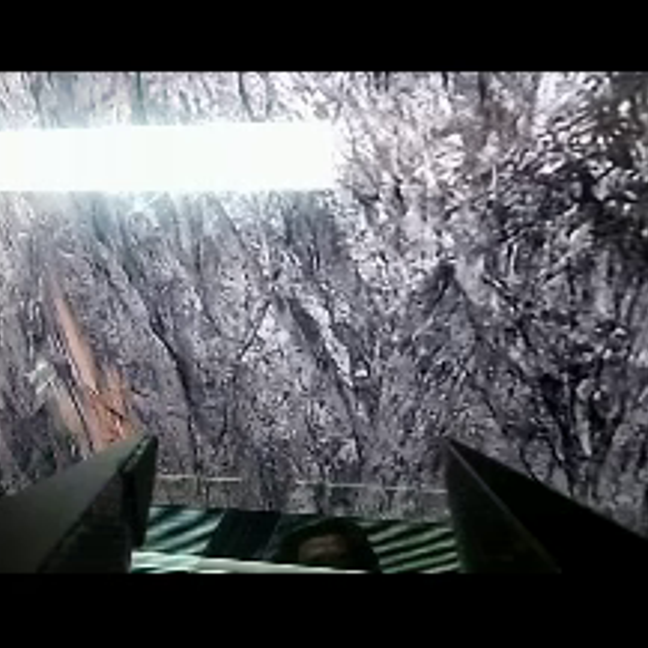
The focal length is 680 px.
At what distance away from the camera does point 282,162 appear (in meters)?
0.33

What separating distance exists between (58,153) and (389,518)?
0.880 ft

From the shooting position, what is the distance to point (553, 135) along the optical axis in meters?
0.30

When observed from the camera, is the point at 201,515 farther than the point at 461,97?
Yes

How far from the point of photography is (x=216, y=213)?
342 mm

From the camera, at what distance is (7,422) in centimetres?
42.2

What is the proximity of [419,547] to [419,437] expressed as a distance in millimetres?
75

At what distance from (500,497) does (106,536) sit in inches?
3.59

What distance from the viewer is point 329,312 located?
1.156ft

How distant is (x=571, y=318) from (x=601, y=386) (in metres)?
0.04

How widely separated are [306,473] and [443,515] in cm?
8.1

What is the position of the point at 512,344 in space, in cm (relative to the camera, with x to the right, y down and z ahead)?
(9.2, 1.0, 34.2)

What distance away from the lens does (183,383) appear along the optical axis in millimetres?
386

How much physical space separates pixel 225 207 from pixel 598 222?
0.17 meters

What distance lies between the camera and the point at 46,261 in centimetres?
37.0

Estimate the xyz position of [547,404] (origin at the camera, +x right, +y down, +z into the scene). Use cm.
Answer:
(11.2, 4.1, 35.1)

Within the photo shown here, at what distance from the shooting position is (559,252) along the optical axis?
1.054ft

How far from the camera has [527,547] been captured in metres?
0.14

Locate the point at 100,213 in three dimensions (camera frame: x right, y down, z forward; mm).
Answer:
(-117, -58, 353)
